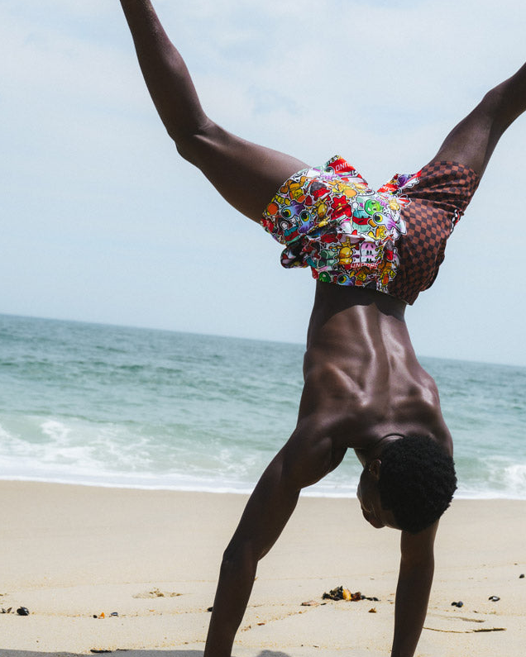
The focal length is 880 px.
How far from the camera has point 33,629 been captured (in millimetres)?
4244

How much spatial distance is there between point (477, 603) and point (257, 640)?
4.95 feet

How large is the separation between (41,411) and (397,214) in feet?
39.1

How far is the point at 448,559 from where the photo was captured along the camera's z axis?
6592 mm

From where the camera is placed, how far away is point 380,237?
3.58 meters

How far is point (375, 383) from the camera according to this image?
343 centimetres

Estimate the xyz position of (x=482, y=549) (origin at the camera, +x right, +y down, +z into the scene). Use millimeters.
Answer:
(1724, 1728, 7000)

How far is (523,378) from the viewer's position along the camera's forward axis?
61307 mm

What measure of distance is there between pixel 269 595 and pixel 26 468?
17.5 feet

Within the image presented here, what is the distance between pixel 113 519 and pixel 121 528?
1.11ft

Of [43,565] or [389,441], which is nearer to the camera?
[389,441]

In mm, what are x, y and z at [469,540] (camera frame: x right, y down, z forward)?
(1695, 1740, 7318)

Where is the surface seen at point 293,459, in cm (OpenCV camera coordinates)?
(11, 48, 328)

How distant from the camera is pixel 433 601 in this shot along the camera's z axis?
5214 millimetres

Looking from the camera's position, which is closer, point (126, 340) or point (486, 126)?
point (486, 126)

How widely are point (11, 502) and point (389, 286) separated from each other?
5.21m

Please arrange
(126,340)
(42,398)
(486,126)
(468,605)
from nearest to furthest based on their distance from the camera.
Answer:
(486,126) < (468,605) < (42,398) < (126,340)

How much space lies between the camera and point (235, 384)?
25480mm

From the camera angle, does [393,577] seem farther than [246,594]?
Yes

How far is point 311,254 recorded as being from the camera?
12.0 ft

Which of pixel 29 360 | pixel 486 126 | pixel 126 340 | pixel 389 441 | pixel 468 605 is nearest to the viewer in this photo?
pixel 389 441

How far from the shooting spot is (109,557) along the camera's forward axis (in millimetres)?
6158

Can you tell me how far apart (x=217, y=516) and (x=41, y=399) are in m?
9.45
